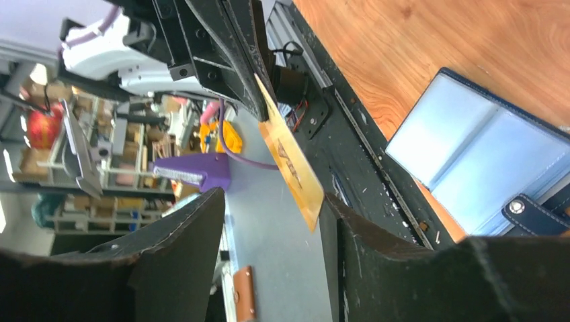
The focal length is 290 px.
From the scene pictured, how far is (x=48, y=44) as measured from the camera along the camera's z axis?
0.64 metres

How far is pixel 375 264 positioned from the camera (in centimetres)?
6.0

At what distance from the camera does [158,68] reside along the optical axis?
457 mm

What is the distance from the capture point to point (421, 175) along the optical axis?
0.941 feet

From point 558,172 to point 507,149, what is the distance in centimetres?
3.5

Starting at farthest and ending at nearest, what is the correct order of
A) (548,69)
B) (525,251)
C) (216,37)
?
(548,69), (216,37), (525,251)

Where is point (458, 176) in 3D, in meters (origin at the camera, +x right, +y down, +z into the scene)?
(0.157, 0.015, 0.255)

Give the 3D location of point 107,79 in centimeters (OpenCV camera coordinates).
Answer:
(-28.6, -13.1, 46.8)

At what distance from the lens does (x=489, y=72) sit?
10.09 inches

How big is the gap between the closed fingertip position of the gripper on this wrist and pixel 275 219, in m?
0.42

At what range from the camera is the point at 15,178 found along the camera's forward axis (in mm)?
3728

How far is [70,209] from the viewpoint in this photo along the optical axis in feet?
16.25

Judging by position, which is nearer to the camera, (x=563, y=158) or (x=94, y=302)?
(x=94, y=302)

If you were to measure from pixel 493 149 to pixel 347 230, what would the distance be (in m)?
0.21

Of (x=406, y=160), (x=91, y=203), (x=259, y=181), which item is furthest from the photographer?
(x=91, y=203)

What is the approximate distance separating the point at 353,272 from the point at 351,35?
42.5 centimetres

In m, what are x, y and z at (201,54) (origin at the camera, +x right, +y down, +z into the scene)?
(-0.056, -0.074, 0.200)

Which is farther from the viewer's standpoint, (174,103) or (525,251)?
(174,103)

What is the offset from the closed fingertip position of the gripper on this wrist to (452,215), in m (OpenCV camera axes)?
(0.155, 0.031, 0.102)

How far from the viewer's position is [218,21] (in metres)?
0.17

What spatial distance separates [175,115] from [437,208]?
1.36 m

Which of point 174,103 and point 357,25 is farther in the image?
point 174,103

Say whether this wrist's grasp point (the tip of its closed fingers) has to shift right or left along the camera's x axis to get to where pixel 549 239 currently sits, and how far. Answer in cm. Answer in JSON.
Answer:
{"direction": "right", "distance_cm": 3.7}

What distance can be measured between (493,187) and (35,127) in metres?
5.22

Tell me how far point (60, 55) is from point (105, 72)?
6.5 centimetres

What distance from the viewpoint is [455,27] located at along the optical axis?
28.9 cm

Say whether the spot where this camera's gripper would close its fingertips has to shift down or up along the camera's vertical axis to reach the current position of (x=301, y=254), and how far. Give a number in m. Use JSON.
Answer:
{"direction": "down", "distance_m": 0.138}
